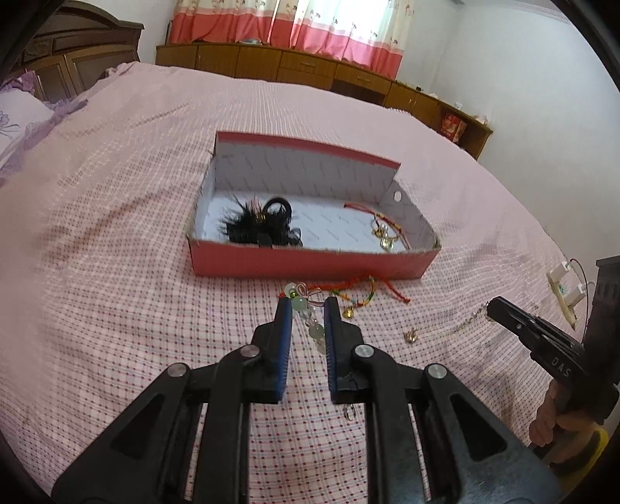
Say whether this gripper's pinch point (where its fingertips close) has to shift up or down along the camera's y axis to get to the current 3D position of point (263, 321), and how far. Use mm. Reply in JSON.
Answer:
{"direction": "down", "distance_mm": 27}

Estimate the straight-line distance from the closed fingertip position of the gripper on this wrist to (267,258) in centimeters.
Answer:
8.2

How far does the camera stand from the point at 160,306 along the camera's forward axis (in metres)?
0.168

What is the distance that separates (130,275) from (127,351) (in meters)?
0.077

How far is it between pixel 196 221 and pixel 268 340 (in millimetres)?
160

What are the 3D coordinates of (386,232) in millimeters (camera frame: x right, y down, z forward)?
(115, -23, 328)

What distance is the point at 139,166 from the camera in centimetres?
28.6

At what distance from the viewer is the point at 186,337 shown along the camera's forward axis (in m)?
0.158

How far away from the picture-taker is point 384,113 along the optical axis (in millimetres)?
1059

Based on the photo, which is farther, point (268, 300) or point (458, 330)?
point (458, 330)

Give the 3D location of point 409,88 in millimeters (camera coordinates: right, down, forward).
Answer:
(1053, -1631, 1868)

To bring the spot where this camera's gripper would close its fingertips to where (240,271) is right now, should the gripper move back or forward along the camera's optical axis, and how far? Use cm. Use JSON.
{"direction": "forward", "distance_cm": 7.9}

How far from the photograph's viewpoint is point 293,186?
13.46 inches

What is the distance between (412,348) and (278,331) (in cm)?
17.2

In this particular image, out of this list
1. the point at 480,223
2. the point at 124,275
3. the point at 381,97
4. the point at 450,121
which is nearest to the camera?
the point at 124,275

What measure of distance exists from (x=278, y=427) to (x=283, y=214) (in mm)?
193

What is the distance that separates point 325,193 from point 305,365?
260mm

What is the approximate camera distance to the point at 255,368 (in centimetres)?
7.3

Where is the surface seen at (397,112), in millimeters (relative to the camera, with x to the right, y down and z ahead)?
(576, -854, 1254)

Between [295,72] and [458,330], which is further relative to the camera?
[295,72]

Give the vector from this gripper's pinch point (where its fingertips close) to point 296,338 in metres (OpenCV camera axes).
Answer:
(-0.008, 0.040, 0.056)

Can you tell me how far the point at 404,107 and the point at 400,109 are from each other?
0.053 metres

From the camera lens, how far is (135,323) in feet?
0.488

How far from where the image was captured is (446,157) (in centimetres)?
77.5

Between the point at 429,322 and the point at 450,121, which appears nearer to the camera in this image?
the point at 429,322

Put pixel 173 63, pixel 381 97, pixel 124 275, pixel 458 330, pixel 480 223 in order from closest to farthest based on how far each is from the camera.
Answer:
1. pixel 124 275
2. pixel 458 330
3. pixel 480 223
4. pixel 173 63
5. pixel 381 97

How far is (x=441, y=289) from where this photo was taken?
0.902ft
